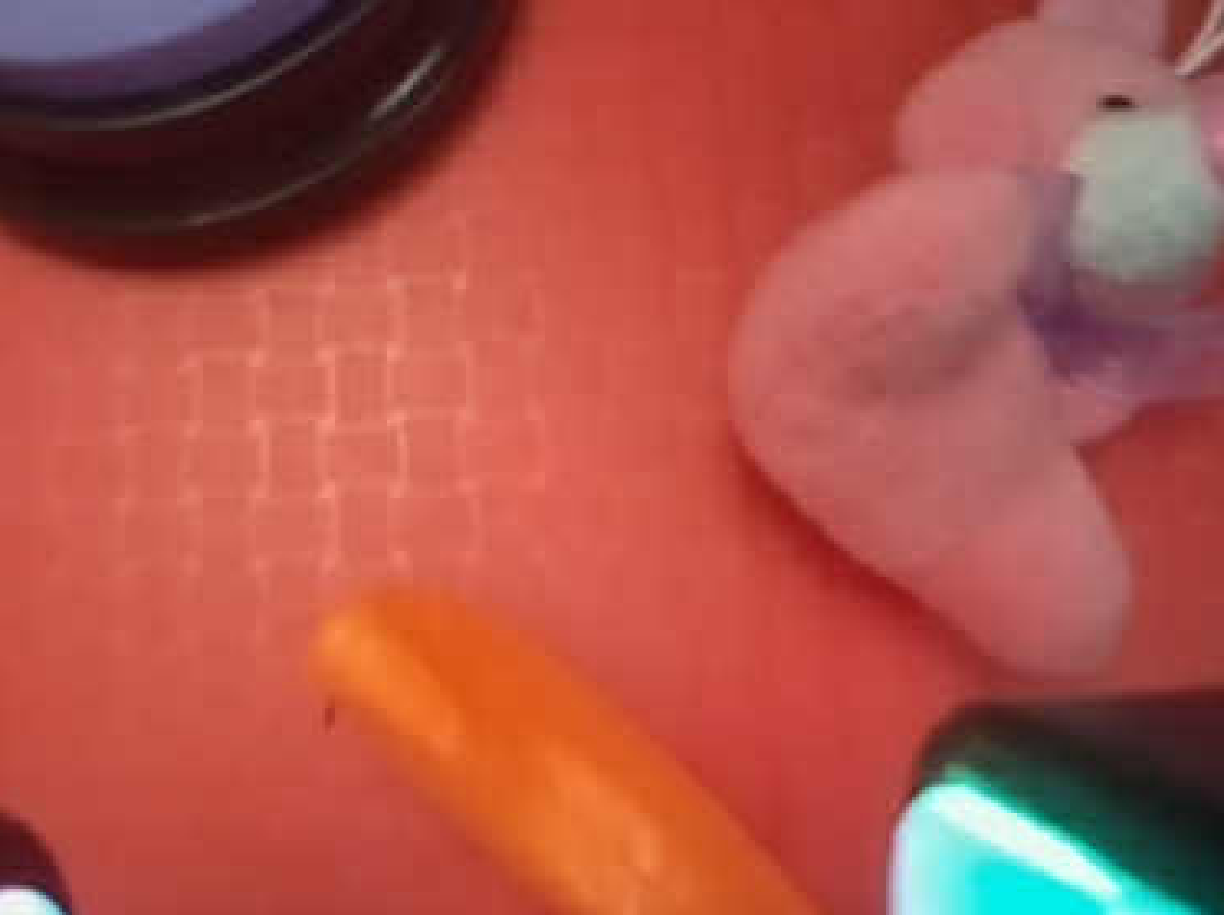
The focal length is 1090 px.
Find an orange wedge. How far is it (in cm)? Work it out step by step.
Location: (598, 831)
Edges: (542, 904), (672, 752)
Size in the image = √((672 − 542)² + (904 − 752)²) = 200 px
True size ≈ 2.0 cm
Distance = focal length × true size ÷ size in the image = 1090 × 2.0 ÷ 200 = 10.9 cm
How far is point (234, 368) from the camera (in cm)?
13.1
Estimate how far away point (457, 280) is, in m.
0.132
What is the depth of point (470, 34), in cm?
12.6
